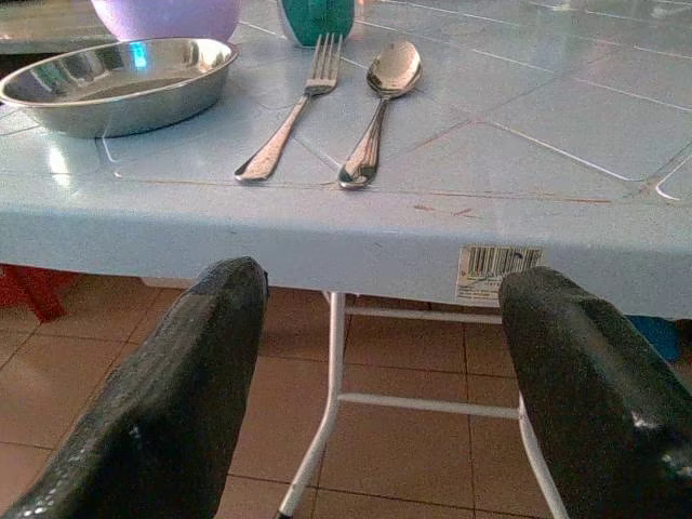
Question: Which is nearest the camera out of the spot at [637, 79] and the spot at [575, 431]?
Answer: The spot at [575, 431].

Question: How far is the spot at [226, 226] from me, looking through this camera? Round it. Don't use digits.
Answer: Twenty centimetres.

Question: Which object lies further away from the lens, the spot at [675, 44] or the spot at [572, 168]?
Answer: The spot at [675, 44].

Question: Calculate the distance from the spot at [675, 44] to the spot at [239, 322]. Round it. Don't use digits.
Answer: Forty-seven centimetres.

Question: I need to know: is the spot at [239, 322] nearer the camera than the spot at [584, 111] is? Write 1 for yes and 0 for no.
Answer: 1

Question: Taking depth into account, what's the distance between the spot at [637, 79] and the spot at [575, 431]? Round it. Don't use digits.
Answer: Thirty-four centimetres.

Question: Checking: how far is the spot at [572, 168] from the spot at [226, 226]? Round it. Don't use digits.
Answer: Seventeen centimetres.

